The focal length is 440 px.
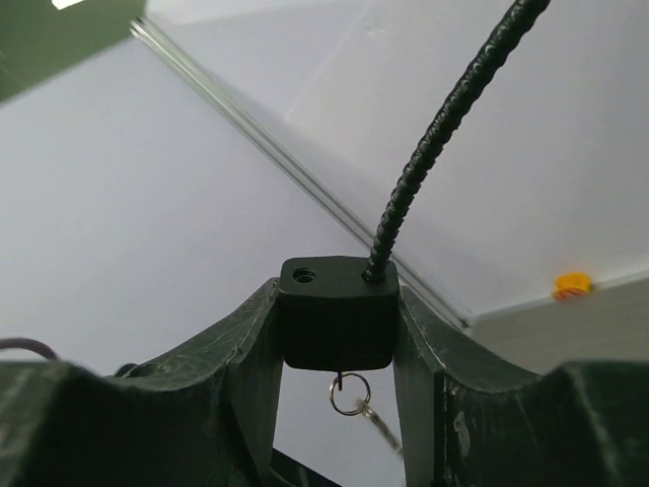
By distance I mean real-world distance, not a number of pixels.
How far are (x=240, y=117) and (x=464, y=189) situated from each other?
0.47m

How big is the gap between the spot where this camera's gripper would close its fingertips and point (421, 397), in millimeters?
60

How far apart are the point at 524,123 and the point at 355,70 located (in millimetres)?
276

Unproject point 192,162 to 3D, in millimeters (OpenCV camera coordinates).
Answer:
(-251, -154, 851)

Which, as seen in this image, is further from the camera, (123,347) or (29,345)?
(123,347)

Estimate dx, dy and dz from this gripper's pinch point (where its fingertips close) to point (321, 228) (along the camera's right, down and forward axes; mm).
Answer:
(-9, -48, 791)

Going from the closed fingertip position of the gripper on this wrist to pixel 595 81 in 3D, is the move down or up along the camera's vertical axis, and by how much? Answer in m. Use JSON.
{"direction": "up", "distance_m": 0.220}

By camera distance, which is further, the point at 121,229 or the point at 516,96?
the point at 121,229

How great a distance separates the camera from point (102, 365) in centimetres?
68.0

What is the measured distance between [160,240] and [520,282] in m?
0.67

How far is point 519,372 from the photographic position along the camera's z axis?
0.246ft

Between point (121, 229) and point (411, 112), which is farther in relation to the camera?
point (121, 229)

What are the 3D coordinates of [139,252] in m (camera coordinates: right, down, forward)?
(-0.312, 0.015, 0.756)

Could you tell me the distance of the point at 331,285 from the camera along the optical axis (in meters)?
0.12

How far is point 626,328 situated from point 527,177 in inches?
10.19

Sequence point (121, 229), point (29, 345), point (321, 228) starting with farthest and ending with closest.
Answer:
point (321, 228) > point (121, 229) > point (29, 345)

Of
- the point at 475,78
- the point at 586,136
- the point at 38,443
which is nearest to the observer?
the point at 38,443

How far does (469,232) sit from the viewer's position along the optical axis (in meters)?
0.81

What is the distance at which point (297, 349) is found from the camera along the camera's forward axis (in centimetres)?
13.0

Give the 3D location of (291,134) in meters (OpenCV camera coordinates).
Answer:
(-0.065, -0.219, 0.888)

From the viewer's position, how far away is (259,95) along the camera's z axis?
864mm

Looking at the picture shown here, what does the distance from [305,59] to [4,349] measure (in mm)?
628

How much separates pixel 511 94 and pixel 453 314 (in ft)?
1.77

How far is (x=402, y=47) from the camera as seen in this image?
636mm

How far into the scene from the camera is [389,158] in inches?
31.17

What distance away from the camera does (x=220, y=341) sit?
0.10 m

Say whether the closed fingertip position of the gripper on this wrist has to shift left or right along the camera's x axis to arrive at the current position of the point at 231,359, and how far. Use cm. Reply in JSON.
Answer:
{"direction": "left", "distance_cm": 2.3}
